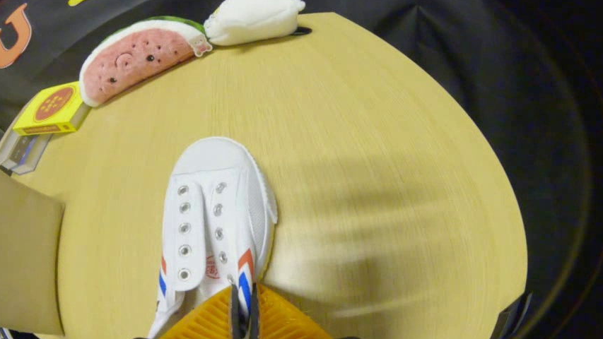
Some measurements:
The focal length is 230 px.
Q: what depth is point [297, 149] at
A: 21.6 cm
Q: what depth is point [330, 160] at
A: 20.7 cm
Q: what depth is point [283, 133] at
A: 22.8 cm
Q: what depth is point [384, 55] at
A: 31.2 cm
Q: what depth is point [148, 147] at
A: 23.7 cm
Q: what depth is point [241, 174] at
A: 16.8 cm
